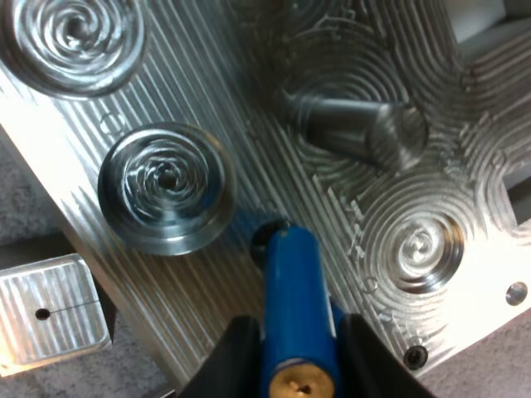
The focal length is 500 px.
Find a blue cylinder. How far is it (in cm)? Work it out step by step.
Pixel: (299, 333)
Edges: (265, 312), (330, 312)
Span in pixels = 330 - 265 = 65 px
Physical span: about 1.4 cm
Depth = focal length * physical span / span in pixels = 500 * 1.4 / 65 = 10.8 cm
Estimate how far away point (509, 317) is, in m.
0.199
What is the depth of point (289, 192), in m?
0.161
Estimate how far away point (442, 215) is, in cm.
17.8
